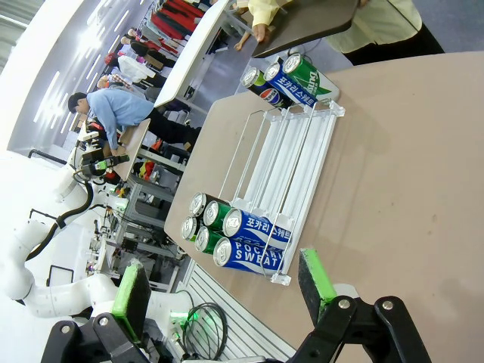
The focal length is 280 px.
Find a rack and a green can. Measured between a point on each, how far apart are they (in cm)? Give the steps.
Rack: pixel (277, 185), depth ≈ 61.9 cm
Green can: pixel (207, 240), depth ≈ 52.4 cm
Offset across the image ≈ 18.1 cm
Depth offset = 61.9 - 52.4 = 9.5 cm
Straight-line distance = sqrt(offset across the image^2 + depth offset^2) = sqrt(18.1^2 + 9.5^2) = 20.4 cm
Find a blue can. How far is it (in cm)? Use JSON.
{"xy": [274, 76], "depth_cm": 55.4}
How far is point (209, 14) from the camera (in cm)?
204.9
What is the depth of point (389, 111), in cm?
44.8
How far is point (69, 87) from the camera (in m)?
3.780
